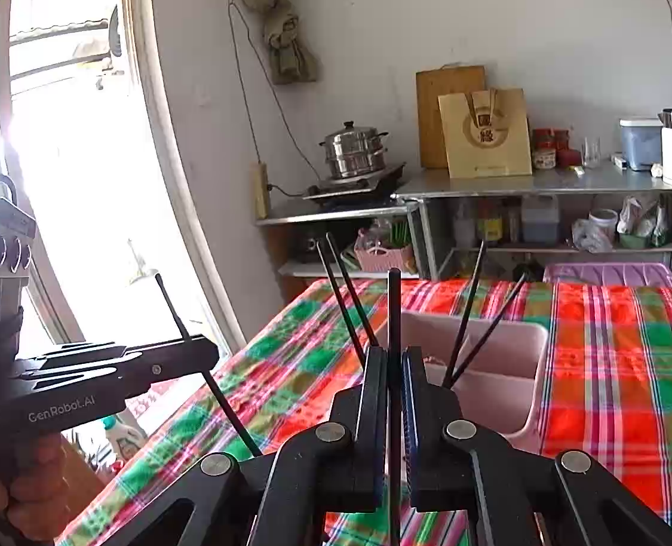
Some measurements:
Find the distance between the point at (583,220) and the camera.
approximately 1216 mm
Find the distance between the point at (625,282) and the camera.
approximately 1018 mm
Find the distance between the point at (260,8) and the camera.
approximately 1380 mm
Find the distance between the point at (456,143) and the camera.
approximately 1217 mm
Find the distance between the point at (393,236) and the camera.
approximately 1358 mm
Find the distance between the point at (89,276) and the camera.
approximately 3005 mm
